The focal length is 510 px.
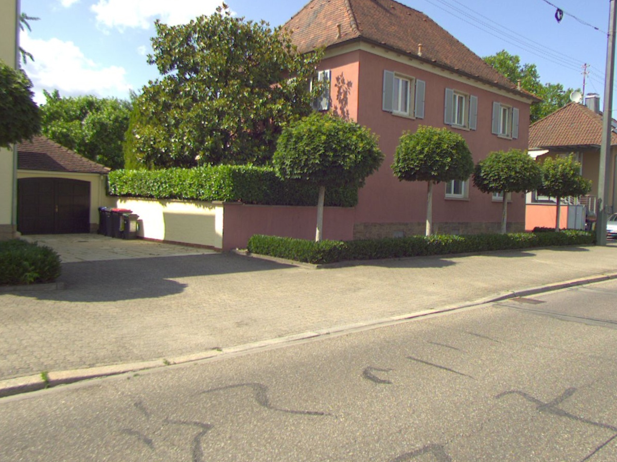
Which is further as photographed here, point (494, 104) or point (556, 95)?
point (556, 95)

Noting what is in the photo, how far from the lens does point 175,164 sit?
19.2m

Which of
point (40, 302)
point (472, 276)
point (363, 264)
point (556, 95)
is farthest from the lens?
point (556, 95)

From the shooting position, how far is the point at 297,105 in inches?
673

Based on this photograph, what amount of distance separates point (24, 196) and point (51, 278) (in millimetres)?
12499

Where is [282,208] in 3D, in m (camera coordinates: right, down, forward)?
(-0.79, -0.64, 15.21)

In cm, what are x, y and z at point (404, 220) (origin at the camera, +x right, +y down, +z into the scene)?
(356, -39, 1923)

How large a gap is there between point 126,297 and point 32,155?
14.5 m

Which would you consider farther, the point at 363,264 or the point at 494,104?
the point at 494,104

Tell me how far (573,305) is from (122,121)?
26.4 metres

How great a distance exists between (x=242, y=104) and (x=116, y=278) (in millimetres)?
7954

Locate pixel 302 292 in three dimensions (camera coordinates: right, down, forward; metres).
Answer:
(-0.11, 1.01, 8.72)

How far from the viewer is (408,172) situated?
15.9 metres

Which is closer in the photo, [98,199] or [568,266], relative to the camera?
[568,266]

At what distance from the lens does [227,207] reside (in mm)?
13942

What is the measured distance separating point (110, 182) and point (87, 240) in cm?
275

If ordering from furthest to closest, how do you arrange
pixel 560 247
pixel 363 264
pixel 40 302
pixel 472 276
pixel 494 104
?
pixel 494 104
pixel 560 247
pixel 363 264
pixel 472 276
pixel 40 302

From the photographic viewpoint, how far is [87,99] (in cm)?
2910

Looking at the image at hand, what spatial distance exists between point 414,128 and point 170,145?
9.03m

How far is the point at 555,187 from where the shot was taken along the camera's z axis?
22.1 m

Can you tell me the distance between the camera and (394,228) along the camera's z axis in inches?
744

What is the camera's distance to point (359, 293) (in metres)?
8.93

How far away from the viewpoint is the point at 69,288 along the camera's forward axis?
806 cm
